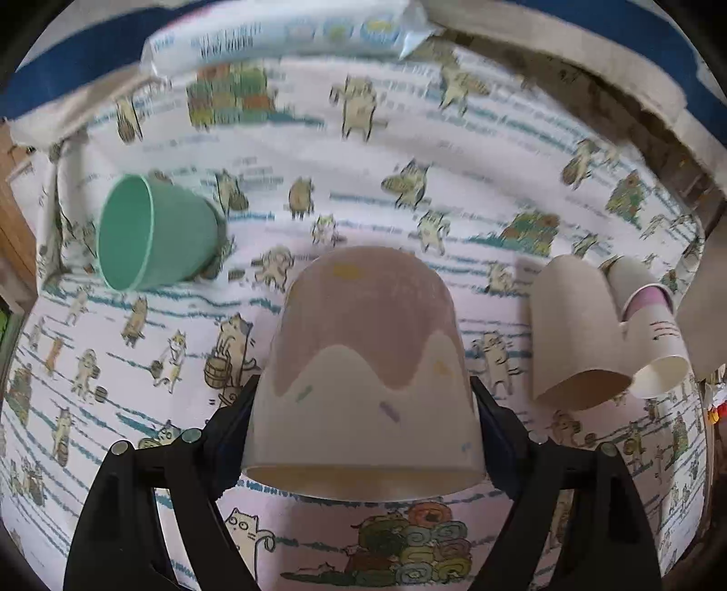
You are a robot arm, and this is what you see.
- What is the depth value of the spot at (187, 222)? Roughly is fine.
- roughly 0.18 meters
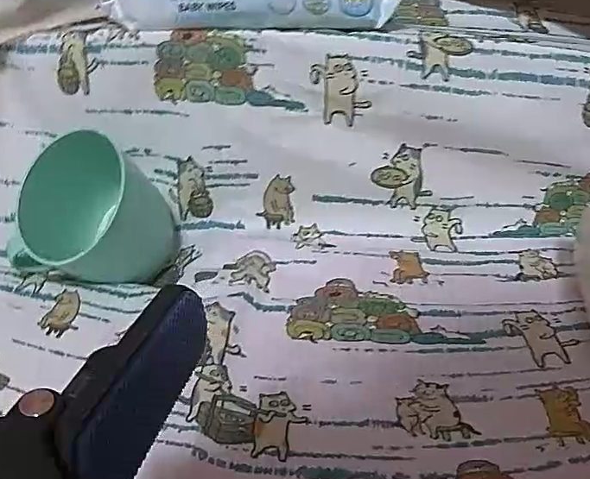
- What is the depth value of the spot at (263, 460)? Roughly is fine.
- roughly 0.22 meters
